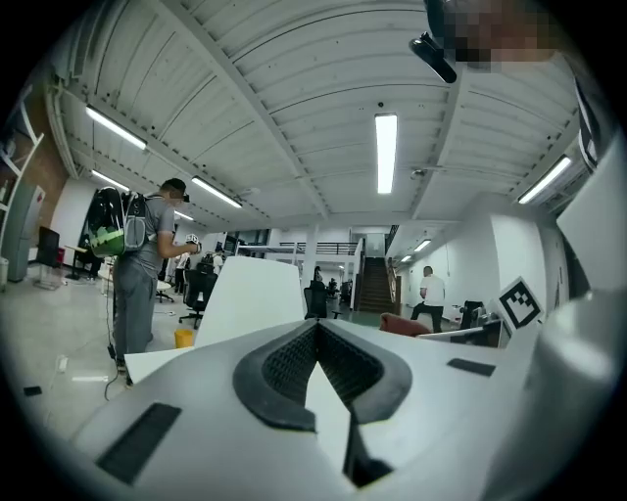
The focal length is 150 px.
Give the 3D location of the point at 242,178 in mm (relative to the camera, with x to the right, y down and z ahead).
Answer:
(-1395, -1396, 2573)

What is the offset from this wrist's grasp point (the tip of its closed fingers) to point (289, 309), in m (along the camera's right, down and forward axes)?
(-0.048, 0.047, 0.125)

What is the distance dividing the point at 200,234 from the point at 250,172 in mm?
3671

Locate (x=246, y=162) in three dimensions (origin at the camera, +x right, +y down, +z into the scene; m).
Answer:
(-1.137, -1.469, 2.165)

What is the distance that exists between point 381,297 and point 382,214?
102.44 inches

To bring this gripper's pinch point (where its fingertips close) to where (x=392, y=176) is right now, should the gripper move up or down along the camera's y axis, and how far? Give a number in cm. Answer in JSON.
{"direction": "up", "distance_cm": 94.6}

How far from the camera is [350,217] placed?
11.139ft

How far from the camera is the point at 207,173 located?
94.20 inches

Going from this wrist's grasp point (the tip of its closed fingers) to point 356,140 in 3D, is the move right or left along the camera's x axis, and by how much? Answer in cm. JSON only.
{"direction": "right", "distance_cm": 53.0}

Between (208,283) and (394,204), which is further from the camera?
(394,204)

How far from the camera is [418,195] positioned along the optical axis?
2.24 meters

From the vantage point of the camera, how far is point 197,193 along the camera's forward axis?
118.73 inches

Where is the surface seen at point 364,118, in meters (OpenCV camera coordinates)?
(0.571, -1.464, 1.282)

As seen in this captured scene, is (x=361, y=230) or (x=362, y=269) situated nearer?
(x=362, y=269)

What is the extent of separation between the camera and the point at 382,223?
3.10 metres

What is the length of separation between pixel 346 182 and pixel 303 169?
783mm

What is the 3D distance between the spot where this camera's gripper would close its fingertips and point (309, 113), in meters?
2.01

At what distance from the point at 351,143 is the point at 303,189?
1350 millimetres

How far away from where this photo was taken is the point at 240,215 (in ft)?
13.62

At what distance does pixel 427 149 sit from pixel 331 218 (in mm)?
2450

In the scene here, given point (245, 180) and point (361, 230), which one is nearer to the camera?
point (245, 180)

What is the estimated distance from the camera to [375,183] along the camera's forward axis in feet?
7.63

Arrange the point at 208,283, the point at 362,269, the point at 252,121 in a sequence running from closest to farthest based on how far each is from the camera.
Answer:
1. the point at 252,121
2. the point at 208,283
3. the point at 362,269

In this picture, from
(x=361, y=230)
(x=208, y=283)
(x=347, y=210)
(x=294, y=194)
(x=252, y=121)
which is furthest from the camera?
(x=361, y=230)

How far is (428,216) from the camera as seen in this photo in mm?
2808

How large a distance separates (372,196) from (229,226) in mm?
4387

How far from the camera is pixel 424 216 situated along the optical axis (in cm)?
284.2
